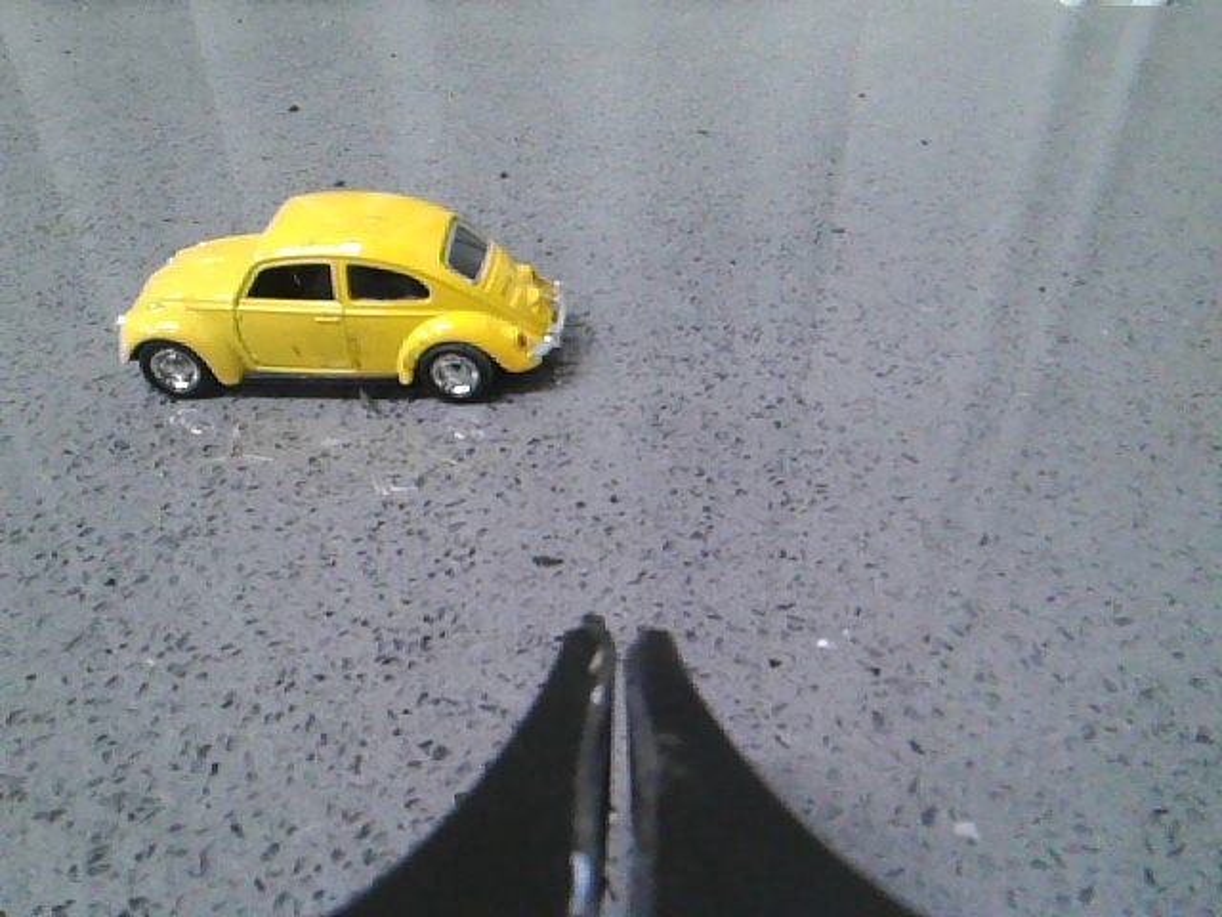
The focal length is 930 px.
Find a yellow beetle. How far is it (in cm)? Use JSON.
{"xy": [358, 281], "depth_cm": 22.3}
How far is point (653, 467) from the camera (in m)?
0.217
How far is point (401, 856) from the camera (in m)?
0.142
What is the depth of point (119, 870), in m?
0.141
